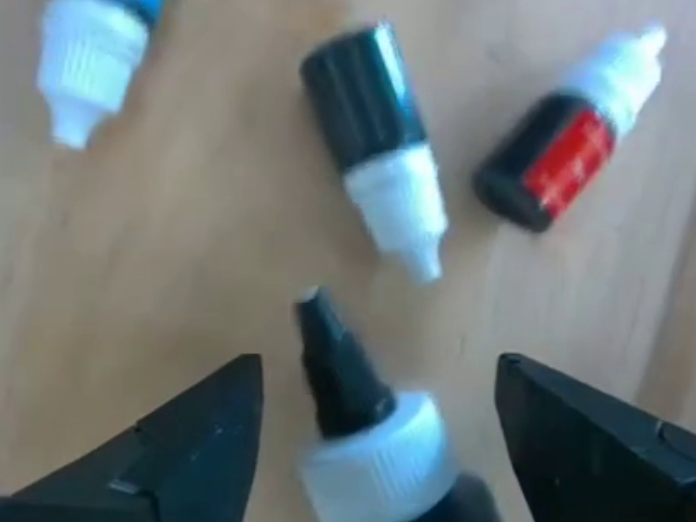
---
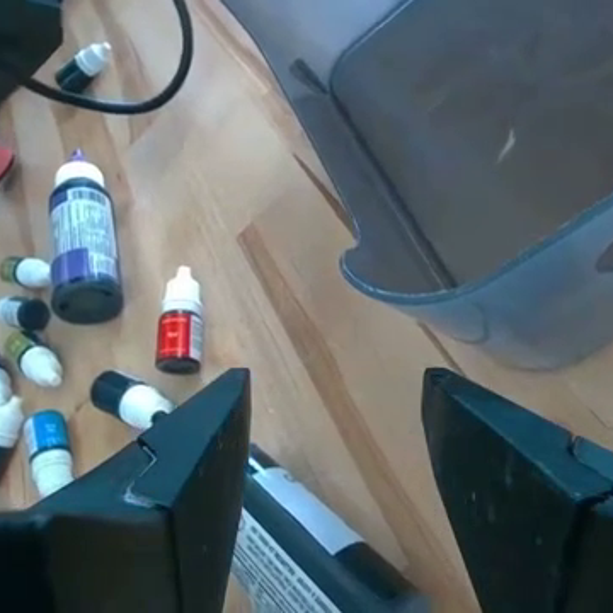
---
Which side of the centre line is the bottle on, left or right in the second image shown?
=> Left
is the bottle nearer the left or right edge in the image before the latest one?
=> Right
